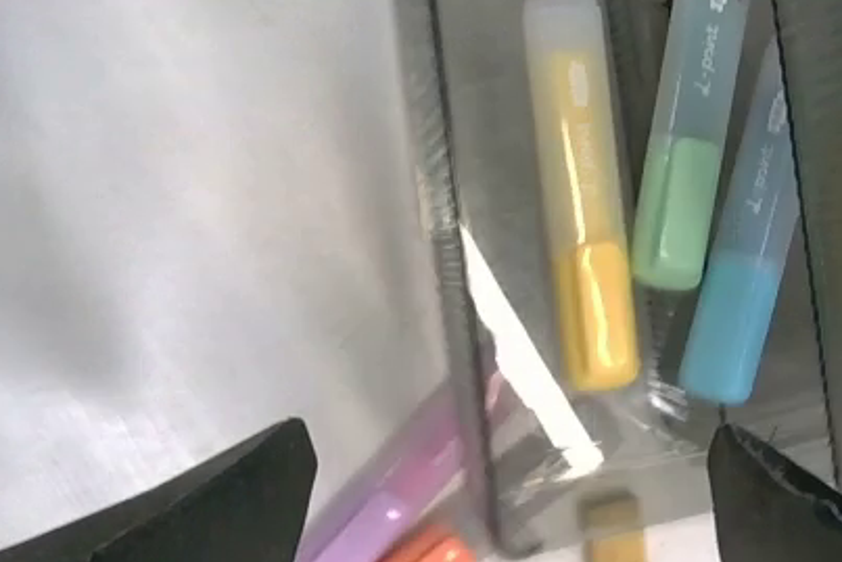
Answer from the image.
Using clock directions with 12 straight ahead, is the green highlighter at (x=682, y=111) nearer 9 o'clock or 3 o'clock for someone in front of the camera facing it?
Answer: 9 o'clock
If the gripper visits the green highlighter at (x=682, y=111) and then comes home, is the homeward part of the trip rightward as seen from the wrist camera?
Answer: no
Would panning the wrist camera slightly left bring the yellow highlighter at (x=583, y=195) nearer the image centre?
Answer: no
